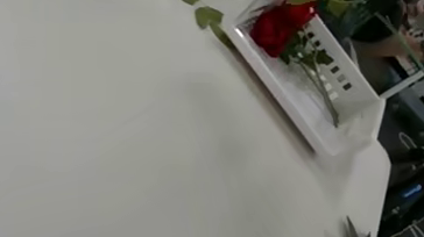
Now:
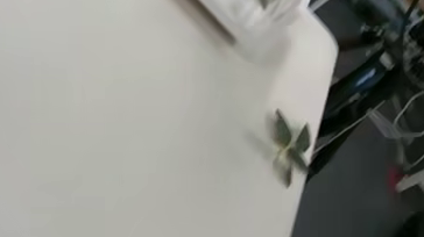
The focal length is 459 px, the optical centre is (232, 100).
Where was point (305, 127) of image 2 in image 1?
[369, 234]
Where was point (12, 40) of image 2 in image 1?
[183, 149]
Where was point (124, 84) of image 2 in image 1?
[246, 186]
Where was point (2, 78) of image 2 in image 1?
[180, 177]
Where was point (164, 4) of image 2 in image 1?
[268, 122]
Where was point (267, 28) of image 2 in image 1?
[344, 149]
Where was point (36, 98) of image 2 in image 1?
[198, 193]
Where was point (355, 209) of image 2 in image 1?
out of view
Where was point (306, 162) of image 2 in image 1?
out of view
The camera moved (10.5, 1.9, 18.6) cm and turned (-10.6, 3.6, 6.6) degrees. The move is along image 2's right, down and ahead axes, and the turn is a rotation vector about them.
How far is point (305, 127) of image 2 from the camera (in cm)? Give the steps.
Same point in image 1: (369, 234)
Lens distortion: small
With the camera's turn undone = (369, 234) rotated by (10.6, -3.6, -6.6) degrees = (343, 130)
Shift in x = 343 - 305 = 38 px
Pixels from centre = 343 - 232 = 111 px
Depth = (focal length · move right - pixels from centre · move ahead) / shift = (459 · 10.5 - 111 · 18.6) / 38 = (4819.5 - 2064.6) / 38 = 2754.9 / 38 = 72.5 cm
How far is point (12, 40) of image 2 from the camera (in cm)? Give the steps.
Same point in image 1: (183, 149)
Lens distortion: small
With the camera's turn undone = (183, 149) rotated by (10.6, -3.6, -6.6) degrees = (155, 71)
Shift in x = 155 - 12 = 143 px
Pixels from centre = 155 - 232 = -77 px
Depth = (focal length · move right - pixels from centre · move ahead) / shift = (459 · 10.5 - (-77) · 18.6) / 143 = (4819.5 - (-1432.2)) / 143 = 6251.7 / 143 = 43.7 cm
